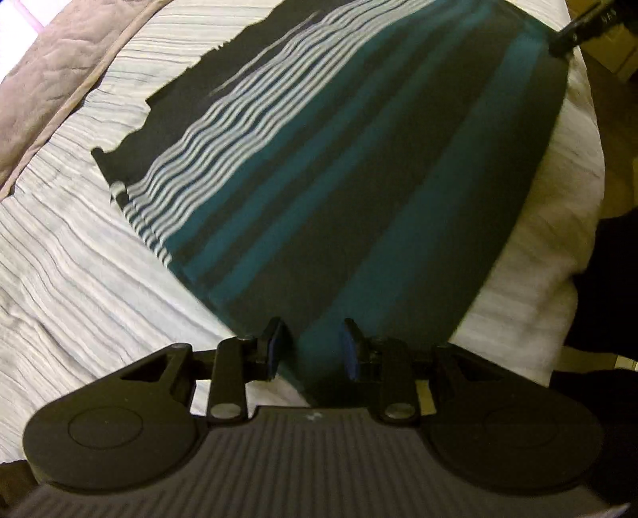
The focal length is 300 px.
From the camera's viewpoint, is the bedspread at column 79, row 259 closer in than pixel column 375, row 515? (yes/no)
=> no
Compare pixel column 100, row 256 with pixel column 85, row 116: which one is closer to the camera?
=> pixel column 100, row 256
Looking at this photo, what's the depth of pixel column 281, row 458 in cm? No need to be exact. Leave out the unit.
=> 5
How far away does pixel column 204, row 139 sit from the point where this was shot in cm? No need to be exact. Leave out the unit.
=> 19
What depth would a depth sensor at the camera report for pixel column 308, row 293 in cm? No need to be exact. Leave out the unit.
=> 15
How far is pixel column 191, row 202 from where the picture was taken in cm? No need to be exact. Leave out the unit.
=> 18
